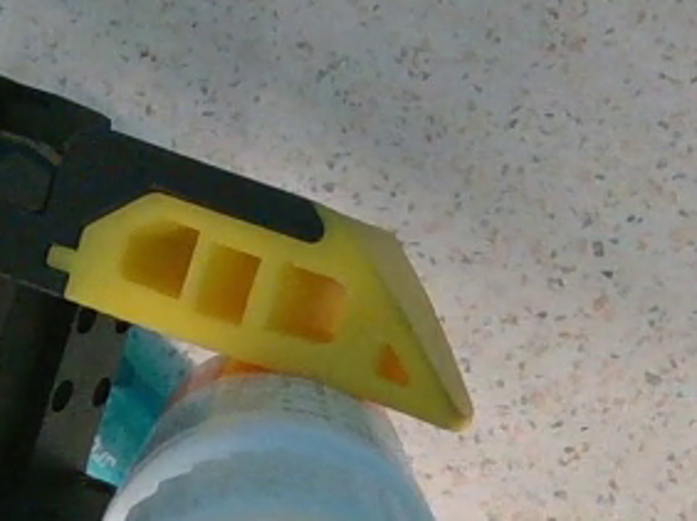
Of pixel x=117, y=166 and pixel x=567, y=134, the more distant from the viewpoint is pixel x=567, y=134.
The 3D distance between pixel x=567, y=134 and pixel x=453, y=72 comes to 3.9 centimeters.
When pixel x=453, y=13 and pixel x=223, y=314 are compared by distance to the camera, the closer is pixel x=223, y=314.
